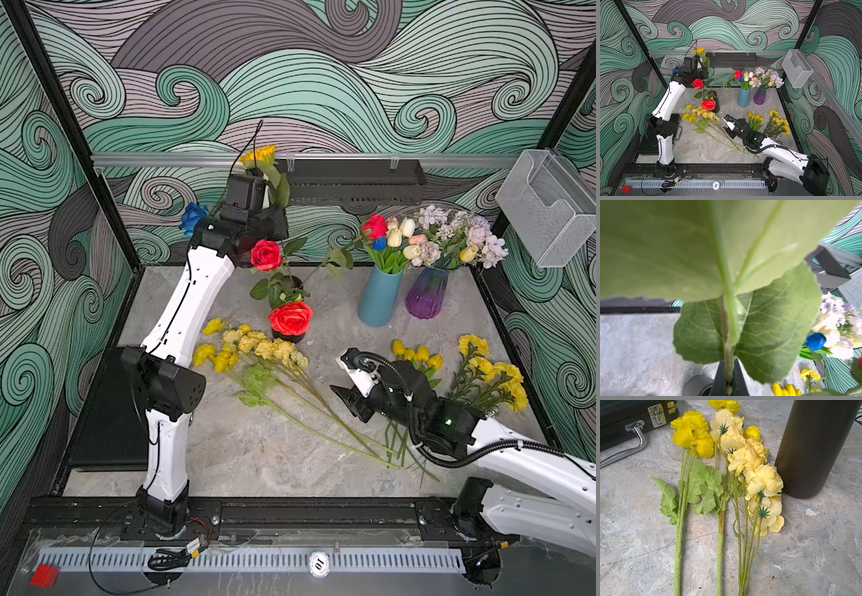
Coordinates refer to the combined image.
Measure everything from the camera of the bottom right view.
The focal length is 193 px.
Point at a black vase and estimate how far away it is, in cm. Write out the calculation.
Pixel: (825, 428)
Edges: (793, 401), (852, 424)
Span in the image = sqrt((852 - 793)**2 + (424 - 401)**2) = 63 px
Actual span ~ 8.1 cm
Distance = focal length * actual span / span in the image = 193 * 8.1 / 63 = 24.8 cm
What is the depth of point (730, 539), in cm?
30.4
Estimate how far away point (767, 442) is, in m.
0.439
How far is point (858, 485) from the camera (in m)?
0.397
